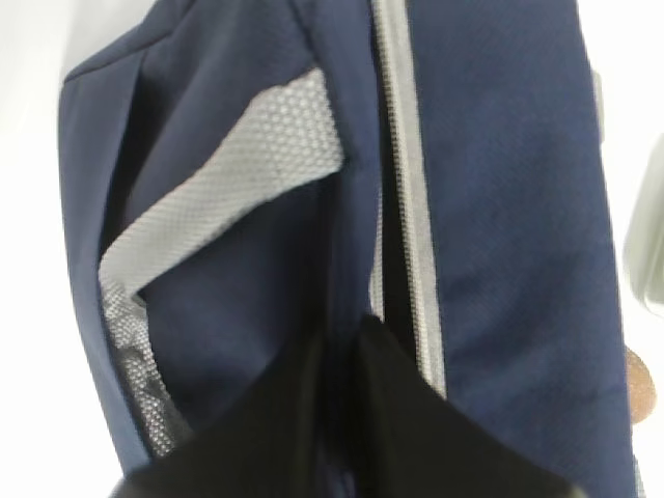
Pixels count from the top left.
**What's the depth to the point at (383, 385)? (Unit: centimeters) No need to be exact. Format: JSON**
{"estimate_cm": 9}

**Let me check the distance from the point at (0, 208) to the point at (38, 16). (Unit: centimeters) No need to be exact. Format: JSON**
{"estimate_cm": 11}

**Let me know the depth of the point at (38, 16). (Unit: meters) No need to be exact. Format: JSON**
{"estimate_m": 0.29}

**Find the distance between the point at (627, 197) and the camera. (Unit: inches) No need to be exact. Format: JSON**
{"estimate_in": 16}

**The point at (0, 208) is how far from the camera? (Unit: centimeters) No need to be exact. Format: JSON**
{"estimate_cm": 29}

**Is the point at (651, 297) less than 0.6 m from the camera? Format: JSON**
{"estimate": true}

